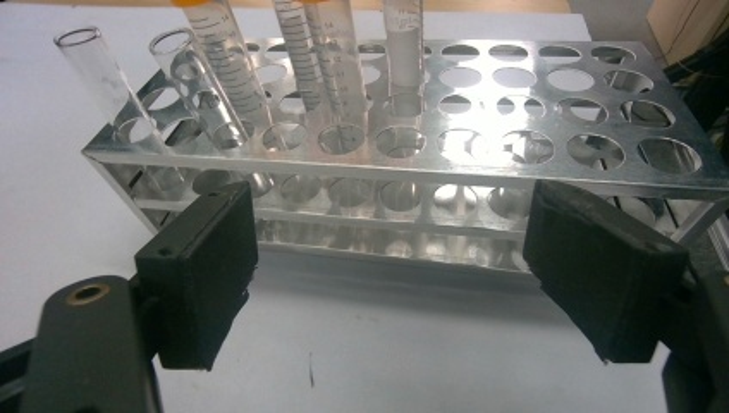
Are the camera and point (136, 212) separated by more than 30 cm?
No

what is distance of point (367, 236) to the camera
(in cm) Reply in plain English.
The distance from the camera to point (367, 236) is 17.9 cm.

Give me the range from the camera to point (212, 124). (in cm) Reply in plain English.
By my estimate, point (212, 124) is 15.9 cm from the camera.

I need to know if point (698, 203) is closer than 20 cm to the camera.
Yes

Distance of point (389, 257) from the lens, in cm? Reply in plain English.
Looking through the camera, point (389, 257) is about 17.3 cm away.

